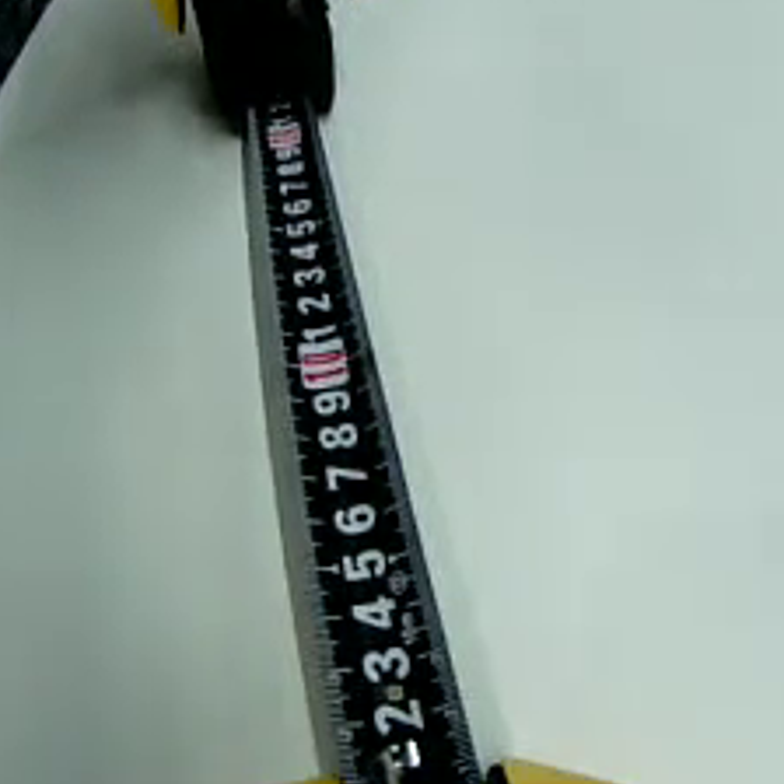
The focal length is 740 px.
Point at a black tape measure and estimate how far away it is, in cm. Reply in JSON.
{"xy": [372, 645], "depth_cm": 12.7}
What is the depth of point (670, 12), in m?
0.291
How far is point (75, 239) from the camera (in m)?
0.222
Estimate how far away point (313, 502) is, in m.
0.148
